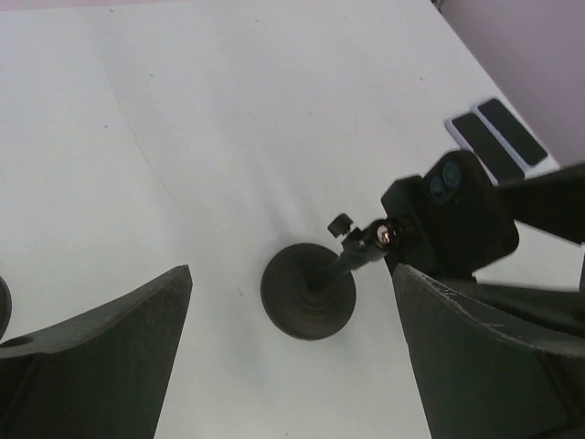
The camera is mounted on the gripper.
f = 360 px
distance camera pixel <428, 195>
Report lengths in centimetres. Round it. Don't use digits.

twenty-five centimetres

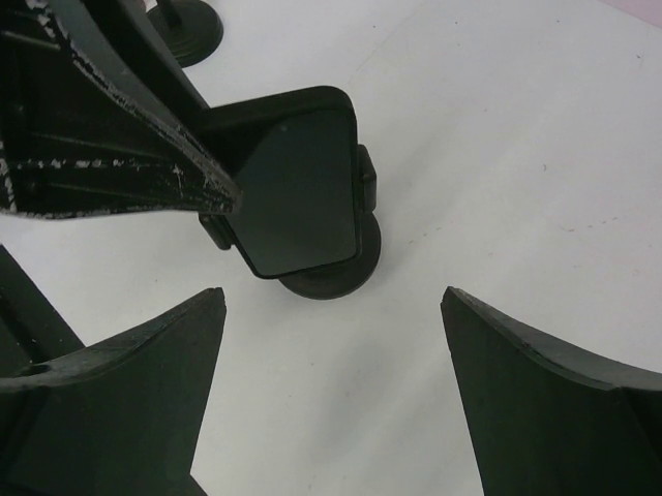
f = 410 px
distance camera pixel <245, 429>
Report lengths in centimetres. Round it. Don't use digits.

thirty-four centimetres

